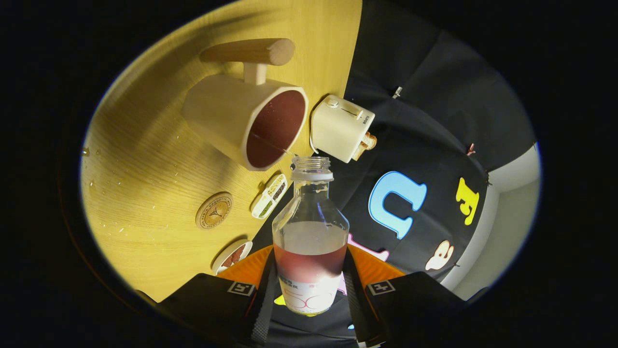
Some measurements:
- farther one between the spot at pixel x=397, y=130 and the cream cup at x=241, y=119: the spot at pixel x=397, y=130
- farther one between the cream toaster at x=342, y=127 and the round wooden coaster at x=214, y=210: the cream toaster
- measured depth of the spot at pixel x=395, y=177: 27 inches
